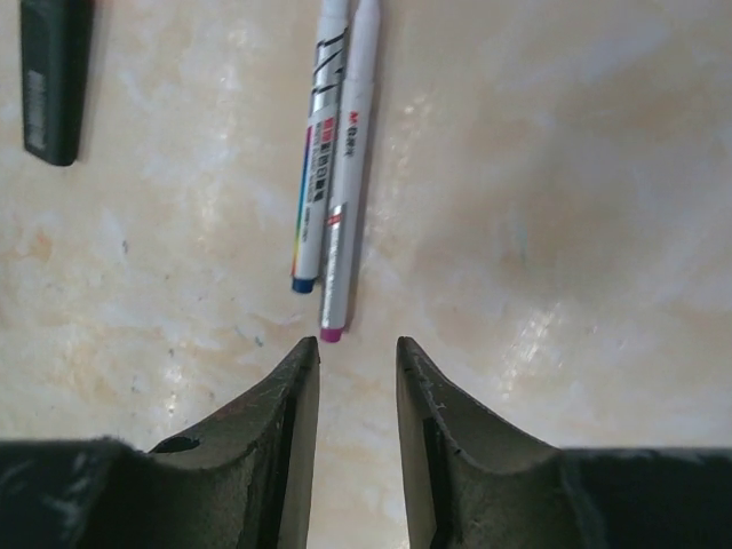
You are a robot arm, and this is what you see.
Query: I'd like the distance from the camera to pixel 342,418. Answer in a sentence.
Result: It's roughly 0.224 m from the lens.
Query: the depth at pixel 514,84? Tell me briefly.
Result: 0.156 m, roughly.
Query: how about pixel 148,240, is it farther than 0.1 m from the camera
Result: Yes.
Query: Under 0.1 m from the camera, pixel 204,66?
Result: No.
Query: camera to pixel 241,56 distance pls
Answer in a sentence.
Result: It's about 0.184 m away.
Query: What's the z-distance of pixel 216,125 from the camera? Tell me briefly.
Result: Somewhere near 0.197 m.
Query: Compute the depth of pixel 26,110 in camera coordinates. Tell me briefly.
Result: Depth: 0.211 m.
